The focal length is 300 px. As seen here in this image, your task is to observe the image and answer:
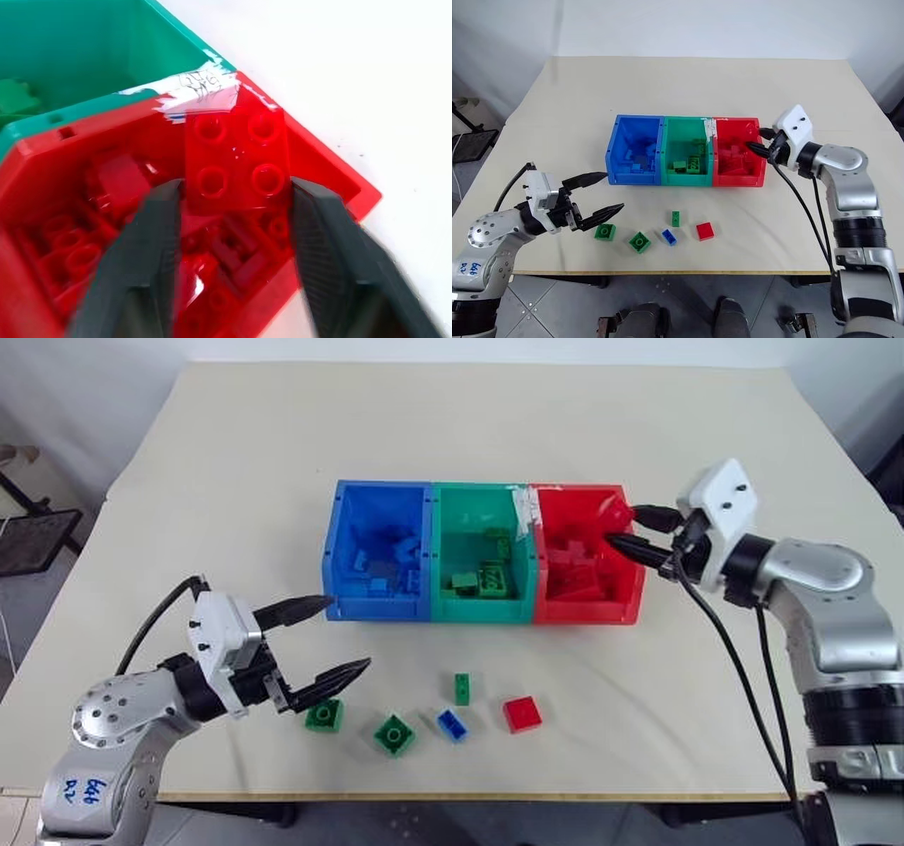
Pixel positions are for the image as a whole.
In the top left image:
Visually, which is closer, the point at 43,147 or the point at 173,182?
the point at 173,182

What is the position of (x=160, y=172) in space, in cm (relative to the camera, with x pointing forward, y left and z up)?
(17.0, 3.7, -0.2)

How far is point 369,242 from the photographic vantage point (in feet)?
0.211

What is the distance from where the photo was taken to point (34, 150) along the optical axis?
4.77 inches

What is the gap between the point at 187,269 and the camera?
142 millimetres

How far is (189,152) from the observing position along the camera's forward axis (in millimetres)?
92

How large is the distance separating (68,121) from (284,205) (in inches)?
4.18

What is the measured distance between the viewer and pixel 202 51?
211mm

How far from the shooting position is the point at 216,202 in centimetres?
9.1

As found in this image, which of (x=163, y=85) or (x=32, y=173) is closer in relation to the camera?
(x=32, y=173)

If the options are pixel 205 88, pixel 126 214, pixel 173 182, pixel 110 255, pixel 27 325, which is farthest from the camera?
pixel 205 88

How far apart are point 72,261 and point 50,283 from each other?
0.038ft

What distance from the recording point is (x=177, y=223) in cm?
7.6

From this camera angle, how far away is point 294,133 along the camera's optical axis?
0.636ft

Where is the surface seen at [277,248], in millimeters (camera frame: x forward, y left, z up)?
(162, -27, -43)

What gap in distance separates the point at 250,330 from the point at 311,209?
66 millimetres
